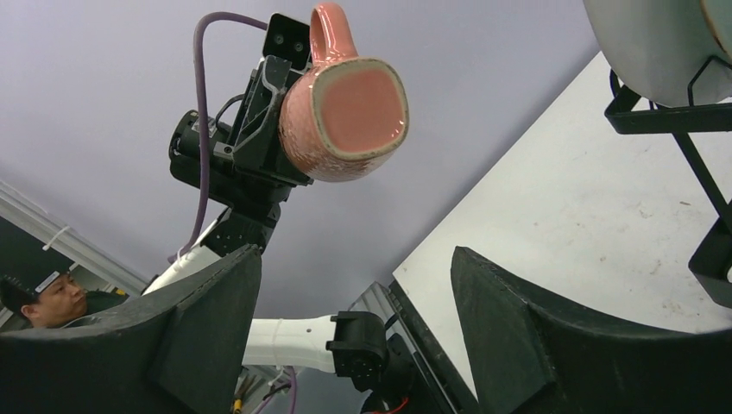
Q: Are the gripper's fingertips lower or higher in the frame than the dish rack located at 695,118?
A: Lower
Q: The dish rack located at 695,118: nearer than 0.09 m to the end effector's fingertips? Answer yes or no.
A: No
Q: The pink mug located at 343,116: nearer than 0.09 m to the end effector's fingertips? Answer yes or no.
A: Yes
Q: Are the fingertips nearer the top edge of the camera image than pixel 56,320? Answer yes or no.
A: Yes
